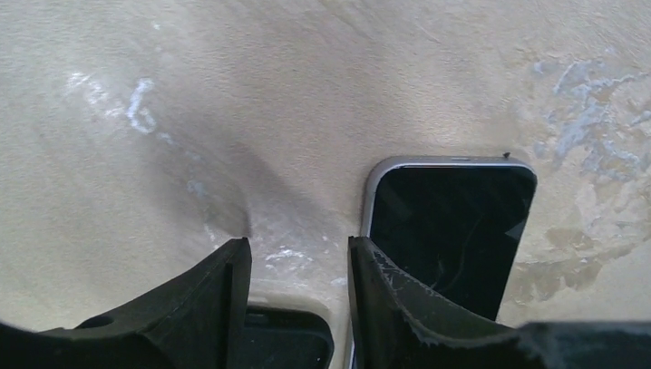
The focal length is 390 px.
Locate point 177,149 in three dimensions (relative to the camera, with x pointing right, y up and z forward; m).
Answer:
(-0.053, 0.013, 0.137)

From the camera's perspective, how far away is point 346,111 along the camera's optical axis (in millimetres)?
141

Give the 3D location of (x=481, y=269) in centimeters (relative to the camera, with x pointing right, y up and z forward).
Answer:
(6.9, -3.7, 17.2)

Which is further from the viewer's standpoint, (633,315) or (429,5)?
(633,315)

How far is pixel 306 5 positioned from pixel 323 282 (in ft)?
0.365

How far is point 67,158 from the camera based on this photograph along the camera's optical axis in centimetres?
13.2

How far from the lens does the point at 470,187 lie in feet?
0.504

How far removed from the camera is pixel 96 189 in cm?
13.9

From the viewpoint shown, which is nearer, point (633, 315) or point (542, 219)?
point (542, 219)

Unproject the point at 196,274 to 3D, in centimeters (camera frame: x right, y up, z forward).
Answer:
(-3.5, -2.4, 10.4)

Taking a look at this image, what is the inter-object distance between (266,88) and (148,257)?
0.082 metres

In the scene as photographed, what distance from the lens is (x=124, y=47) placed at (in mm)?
121

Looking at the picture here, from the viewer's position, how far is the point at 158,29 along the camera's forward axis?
0.120 metres

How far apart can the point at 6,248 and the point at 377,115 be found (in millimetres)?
147

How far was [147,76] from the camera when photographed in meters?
0.125

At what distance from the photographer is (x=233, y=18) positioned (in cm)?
12.2

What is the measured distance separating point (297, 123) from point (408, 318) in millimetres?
85

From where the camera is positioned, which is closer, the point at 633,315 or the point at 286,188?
the point at 286,188

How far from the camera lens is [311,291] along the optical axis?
0.173 meters

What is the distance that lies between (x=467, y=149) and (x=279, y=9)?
88 millimetres

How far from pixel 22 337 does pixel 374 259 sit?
0.089 m

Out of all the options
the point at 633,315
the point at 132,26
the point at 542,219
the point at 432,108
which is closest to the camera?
the point at 132,26

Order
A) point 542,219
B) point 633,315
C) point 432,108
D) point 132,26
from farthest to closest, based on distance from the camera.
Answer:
point 633,315 → point 542,219 → point 432,108 → point 132,26
